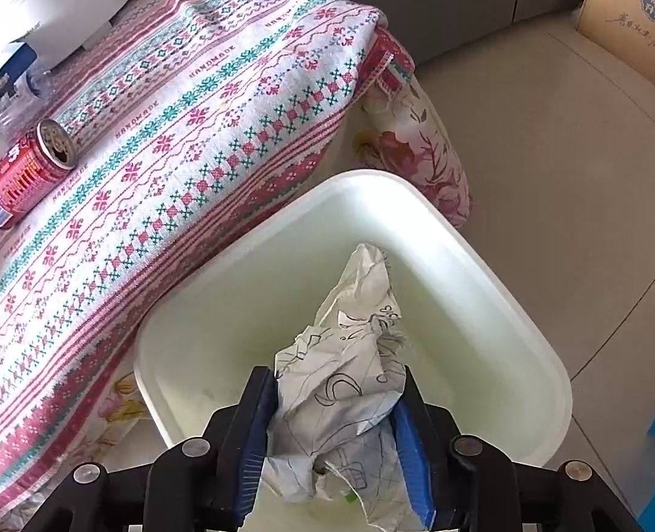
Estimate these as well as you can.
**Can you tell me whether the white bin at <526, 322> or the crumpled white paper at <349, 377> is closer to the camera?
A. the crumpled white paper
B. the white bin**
A

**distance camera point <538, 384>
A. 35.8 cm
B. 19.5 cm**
B

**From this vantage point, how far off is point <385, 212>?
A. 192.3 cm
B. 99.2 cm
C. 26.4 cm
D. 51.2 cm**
C

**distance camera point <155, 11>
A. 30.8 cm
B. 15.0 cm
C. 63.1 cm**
A

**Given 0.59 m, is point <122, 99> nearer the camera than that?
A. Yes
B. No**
A

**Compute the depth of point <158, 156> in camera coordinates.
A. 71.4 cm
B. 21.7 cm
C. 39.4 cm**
B

